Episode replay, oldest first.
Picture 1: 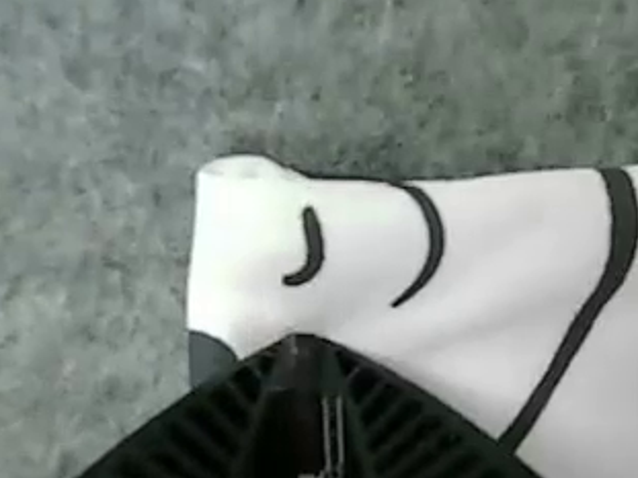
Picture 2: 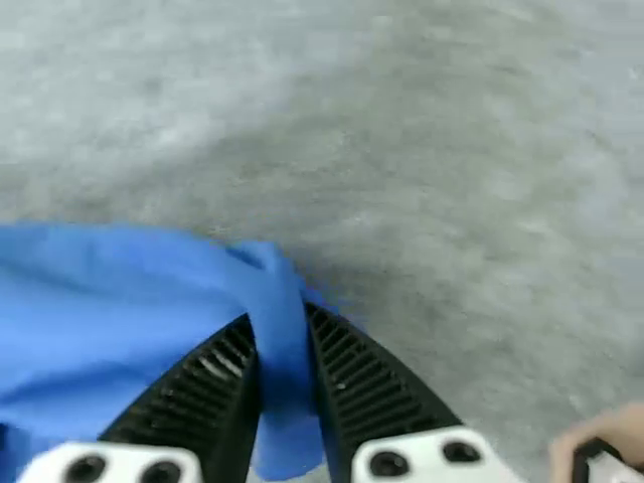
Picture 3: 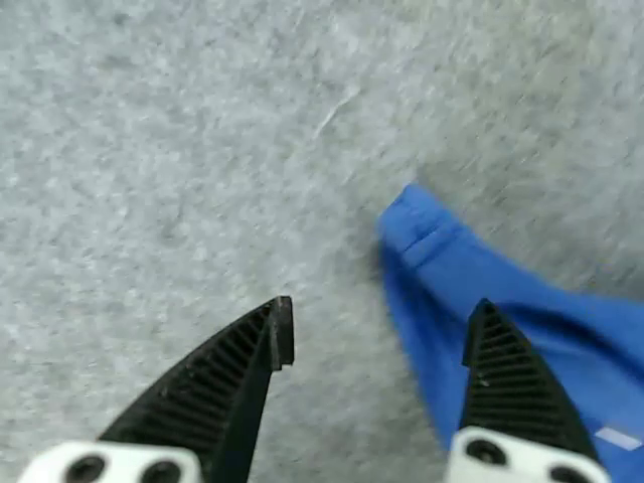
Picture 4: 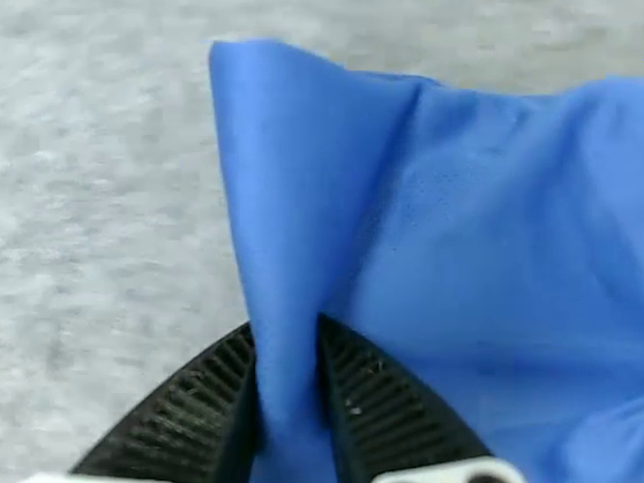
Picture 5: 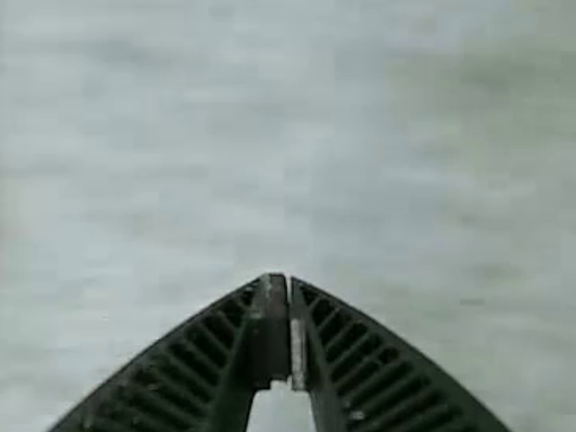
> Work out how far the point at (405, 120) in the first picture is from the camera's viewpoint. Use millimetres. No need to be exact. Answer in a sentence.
The camera is separated from the point at (405, 120) in the first picture by 116 millimetres.
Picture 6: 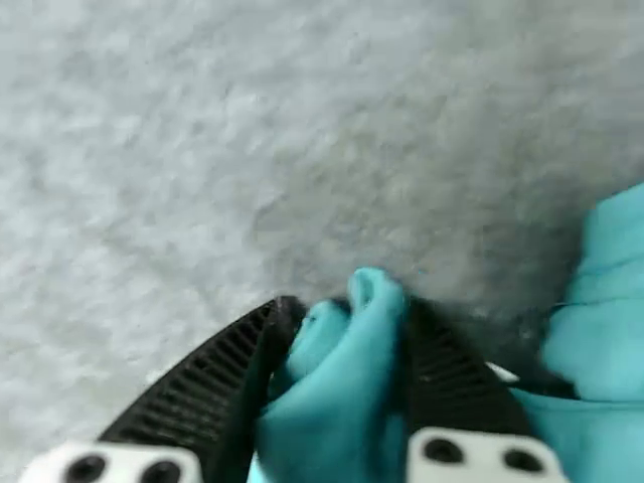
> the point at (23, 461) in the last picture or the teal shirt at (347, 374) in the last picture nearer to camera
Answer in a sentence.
Weighing the point at (23, 461) in the last picture against the teal shirt at (347, 374) in the last picture for camera distance, the nearer is the teal shirt at (347, 374) in the last picture.
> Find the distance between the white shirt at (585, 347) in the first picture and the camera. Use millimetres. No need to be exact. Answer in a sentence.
The white shirt at (585, 347) in the first picture appears at a camera distance of 120 millimetres.
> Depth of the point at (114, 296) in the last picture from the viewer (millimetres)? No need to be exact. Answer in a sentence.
The point at (114, 296) in the last picture appears at a camera distance of 120 millimetres.
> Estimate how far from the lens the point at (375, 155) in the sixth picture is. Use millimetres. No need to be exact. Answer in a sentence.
Measured from the camera, the point at (375, 155) in the sixth picture is 105 millimetres away.
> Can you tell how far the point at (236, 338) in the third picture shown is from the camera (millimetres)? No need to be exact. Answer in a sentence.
The camera sees the point at (236, 338) in the third picture shown at a depth of 112 millimetres.
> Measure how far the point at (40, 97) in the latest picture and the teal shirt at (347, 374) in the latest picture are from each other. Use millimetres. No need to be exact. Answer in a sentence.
A string stretched from the point at (40, 97) in the latest picture to the teal shirt at (347, 374) in the latest picture would measure 90 millimetres.
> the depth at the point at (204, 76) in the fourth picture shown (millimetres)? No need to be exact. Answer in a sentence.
Measured from the camera, the point at (204, 76) in the fourth picture shown is 184 millimetres away.
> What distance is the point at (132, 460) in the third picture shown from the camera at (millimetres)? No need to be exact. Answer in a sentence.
The point at (132, 460) in the third picture shown has a depth from the camera of 73 millimetres.
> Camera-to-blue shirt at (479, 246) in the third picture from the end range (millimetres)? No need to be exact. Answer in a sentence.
The image puts the blue shirt at (479, 246) in the third picture from the end at a depth of 159 millimetres.
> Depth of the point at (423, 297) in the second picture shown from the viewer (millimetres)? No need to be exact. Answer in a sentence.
The image puts the point at (423, 297) in the second picture shown at a depth of 213 millimetres.
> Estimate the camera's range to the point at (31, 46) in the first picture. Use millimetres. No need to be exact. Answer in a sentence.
The range from the camera to the point at (31, 46) in the first picture is 111 millimetres.
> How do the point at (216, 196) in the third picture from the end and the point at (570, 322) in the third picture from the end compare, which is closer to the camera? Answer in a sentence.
Depth-wise, of the point at (216, 196) in the third picture from the end and the point at (570, 322) in the third picture from the end, the nearer is the point at (570, 322) in the third picture from the end.
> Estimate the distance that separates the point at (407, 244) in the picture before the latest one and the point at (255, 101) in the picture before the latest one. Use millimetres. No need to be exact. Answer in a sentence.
Between the point at (407, 244) in the picture before the latest one and the point at (255, 101) in the picture before the latest one, the distance is 62 millimetres.
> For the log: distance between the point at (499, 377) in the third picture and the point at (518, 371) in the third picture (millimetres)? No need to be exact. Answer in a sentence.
A straight line from the point at (499, 377) in the third picture to the point at (518, 371) in the third picture would be 4 millimetres long.
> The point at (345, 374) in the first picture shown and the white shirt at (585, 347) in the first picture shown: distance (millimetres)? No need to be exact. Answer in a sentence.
The white shirt at (585, 347) in the first picture shown lies at a distance from the point at (345, 374) in the first picture shown of about 31 millimetres.
